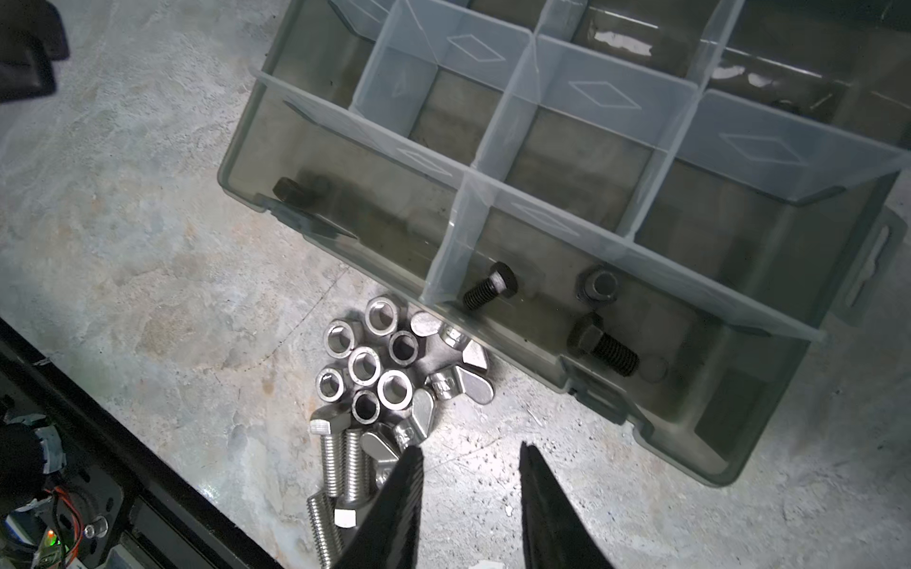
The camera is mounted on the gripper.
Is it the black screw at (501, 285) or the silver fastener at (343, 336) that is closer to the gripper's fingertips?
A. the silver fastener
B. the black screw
B
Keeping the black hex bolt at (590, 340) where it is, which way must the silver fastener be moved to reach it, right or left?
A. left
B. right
B
